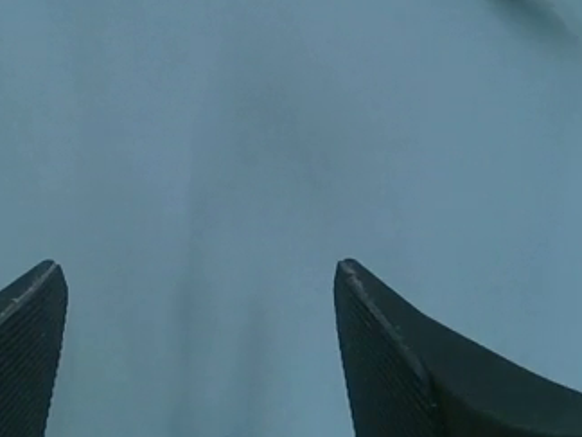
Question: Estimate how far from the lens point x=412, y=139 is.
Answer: I'd estimate 23.9 cm.

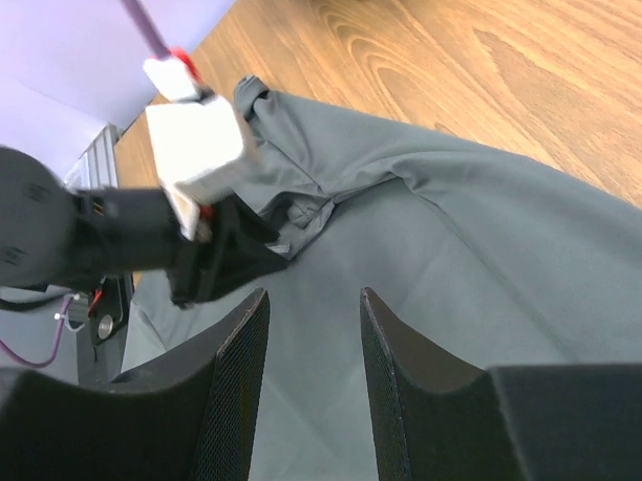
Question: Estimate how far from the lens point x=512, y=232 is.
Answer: I'd estimate 27.2 cm.

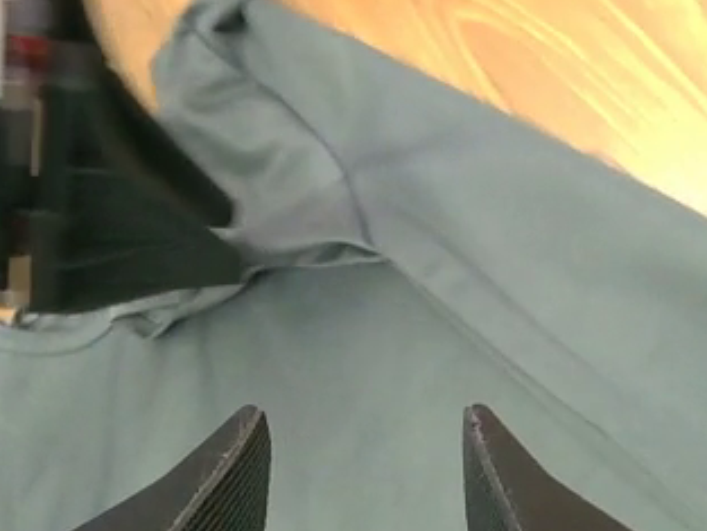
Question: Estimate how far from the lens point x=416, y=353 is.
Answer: I'd estimate 35.3 cm.

